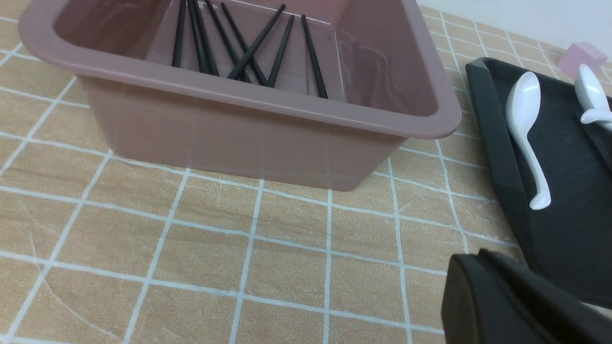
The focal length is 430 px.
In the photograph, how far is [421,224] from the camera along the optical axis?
0.982 feet

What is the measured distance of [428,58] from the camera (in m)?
0.279

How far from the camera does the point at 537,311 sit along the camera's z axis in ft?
0.294

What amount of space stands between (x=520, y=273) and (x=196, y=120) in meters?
0.171

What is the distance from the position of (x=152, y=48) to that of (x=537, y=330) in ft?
1.122

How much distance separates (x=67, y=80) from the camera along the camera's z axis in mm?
302

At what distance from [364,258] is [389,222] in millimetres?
39

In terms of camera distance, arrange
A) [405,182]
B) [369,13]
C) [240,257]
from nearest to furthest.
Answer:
[240,257]
[405,182]
[369,13]

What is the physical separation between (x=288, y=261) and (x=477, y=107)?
0.753 feet

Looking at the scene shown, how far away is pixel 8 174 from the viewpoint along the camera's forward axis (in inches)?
9.44

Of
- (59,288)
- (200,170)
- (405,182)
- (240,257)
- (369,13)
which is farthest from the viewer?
(369,13)

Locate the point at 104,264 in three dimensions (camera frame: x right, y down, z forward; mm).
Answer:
(-101, 46, 219)

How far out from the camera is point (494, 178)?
314mm

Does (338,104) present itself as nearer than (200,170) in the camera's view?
Yes

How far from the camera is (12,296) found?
0.648 ft

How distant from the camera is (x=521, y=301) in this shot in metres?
0.093

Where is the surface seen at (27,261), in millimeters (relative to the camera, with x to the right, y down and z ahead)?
(-134, 43, 210)

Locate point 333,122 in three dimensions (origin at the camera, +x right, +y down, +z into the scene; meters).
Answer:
(0.013, -0.024, 0.211)

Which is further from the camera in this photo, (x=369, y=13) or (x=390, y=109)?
(x=369, y=13)

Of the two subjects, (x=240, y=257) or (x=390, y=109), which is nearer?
(x=240, y=257)

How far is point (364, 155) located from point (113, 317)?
0.154 meters

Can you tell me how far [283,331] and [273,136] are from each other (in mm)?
102

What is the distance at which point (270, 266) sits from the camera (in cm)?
24.4
